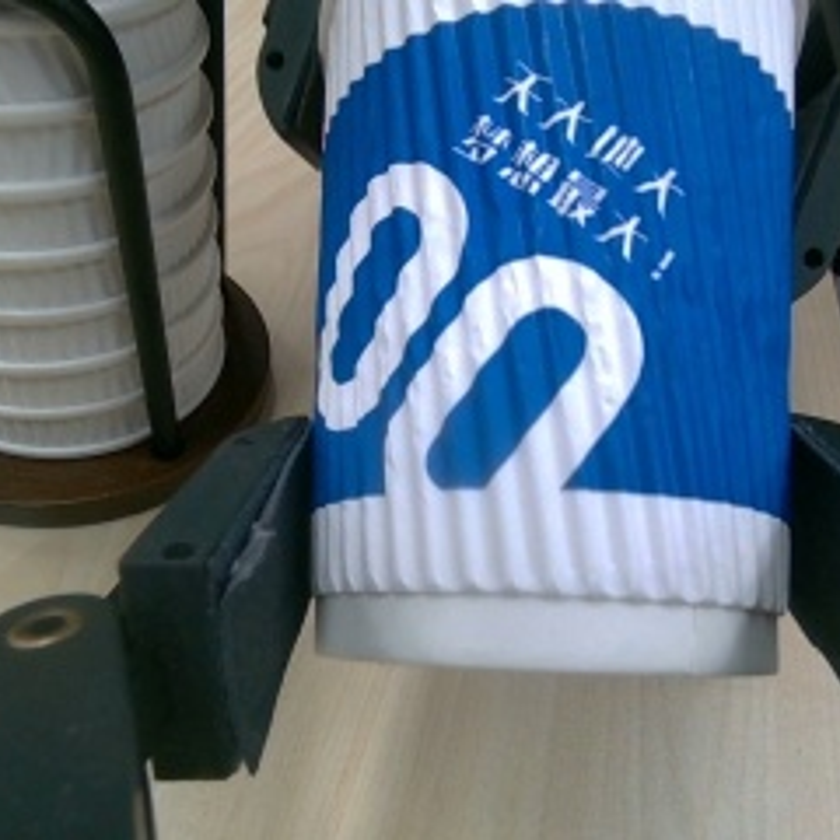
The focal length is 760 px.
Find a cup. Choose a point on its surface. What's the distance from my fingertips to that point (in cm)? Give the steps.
Where the fingertips would meet: at (542, 464), depth: about 11.2 cm
Cup: at (558, 267), depth: about 7.0 cm
Forward = object depth - fingertip depth = 7.0 - 11.2 = -4.2 cm
Right of the fingertips: about -0.3 cm
Down from the fingertips: about -2.1 cm
Total distance = sqrt(forward^2 + right^2 + down^2) = sqrt((-4.2)^2 + (-0.3)^2 + (-2.1)^2) = 4.7 cm
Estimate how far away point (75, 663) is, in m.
0.059
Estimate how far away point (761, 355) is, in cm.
7.5
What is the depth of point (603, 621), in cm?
6.7
